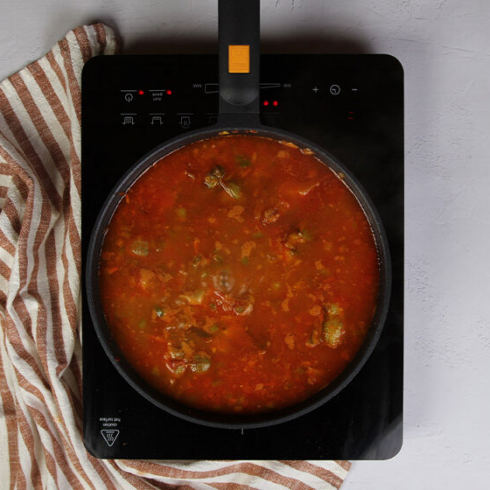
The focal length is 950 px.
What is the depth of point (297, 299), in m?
0.82
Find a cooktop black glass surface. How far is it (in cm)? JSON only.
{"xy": [295, 107], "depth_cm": 83.9}
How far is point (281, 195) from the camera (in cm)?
81.5
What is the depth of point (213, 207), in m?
0.81
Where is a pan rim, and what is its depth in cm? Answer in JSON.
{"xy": [224, 416], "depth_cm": 82.2}
